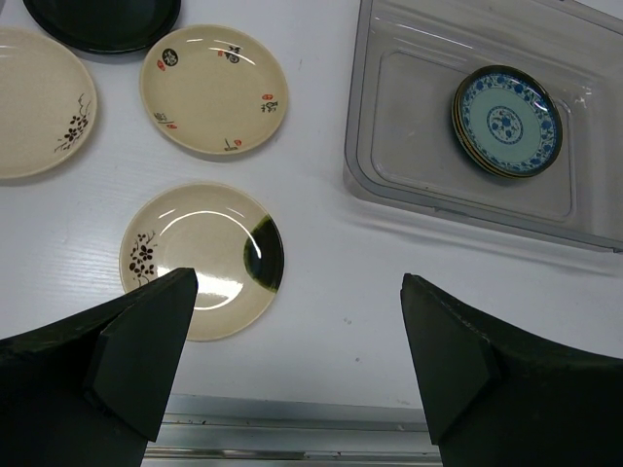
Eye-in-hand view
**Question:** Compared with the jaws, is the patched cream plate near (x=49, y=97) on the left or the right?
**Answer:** left

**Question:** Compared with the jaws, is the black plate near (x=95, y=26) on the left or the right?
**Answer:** left

